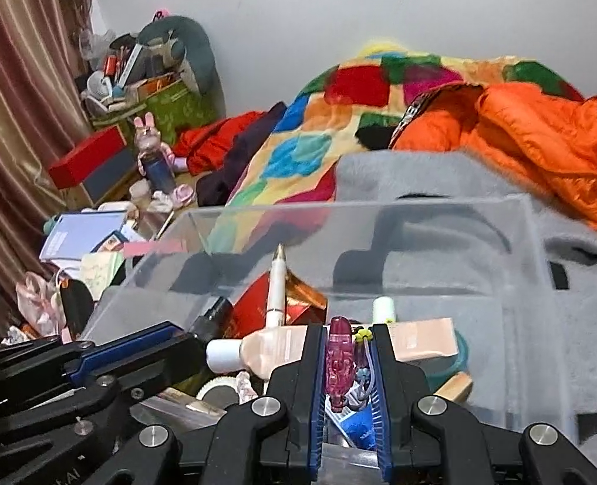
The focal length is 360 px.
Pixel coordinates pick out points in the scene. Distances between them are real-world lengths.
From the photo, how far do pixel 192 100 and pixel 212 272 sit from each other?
5.479 feet

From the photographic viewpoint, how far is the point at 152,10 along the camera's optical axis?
5.343 feet

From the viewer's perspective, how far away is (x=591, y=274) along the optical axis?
8.79 inches

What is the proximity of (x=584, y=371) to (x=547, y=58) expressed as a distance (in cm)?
166.7

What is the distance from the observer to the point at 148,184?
1135 millimetres

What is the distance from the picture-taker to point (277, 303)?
0.23 m

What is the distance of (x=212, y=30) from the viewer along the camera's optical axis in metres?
1.64

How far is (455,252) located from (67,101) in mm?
2058

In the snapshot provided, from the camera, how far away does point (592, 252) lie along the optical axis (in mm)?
286

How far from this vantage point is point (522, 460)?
5.6 centimetres

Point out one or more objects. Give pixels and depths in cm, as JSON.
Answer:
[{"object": "bin", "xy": [518, 221], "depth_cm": 18.6}, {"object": "pink translucent toy", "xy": [339, 362], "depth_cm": 10.5}]

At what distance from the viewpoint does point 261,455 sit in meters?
0.07

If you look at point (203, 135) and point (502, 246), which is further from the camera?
point (203, 135)

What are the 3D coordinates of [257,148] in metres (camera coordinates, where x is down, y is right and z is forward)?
(-0.252, -0.114, 0.954)

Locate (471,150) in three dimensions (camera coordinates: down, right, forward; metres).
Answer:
(-0.116, 0.213, 0.406)

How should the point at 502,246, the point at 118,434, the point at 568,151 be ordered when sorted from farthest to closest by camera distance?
the point at 568,151, the point at 502,246, the point at 118,434

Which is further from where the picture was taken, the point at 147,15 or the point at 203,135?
the point at 147,15

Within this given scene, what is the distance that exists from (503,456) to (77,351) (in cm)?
16.5
